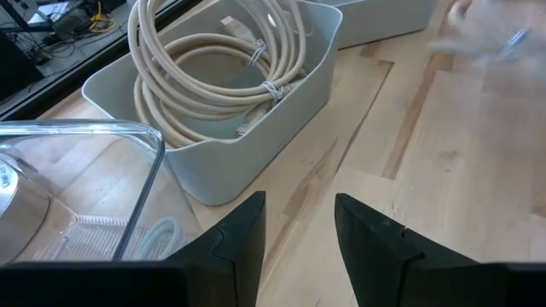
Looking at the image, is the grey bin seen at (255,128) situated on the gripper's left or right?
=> left
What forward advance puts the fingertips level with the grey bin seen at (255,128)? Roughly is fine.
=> 10 cm
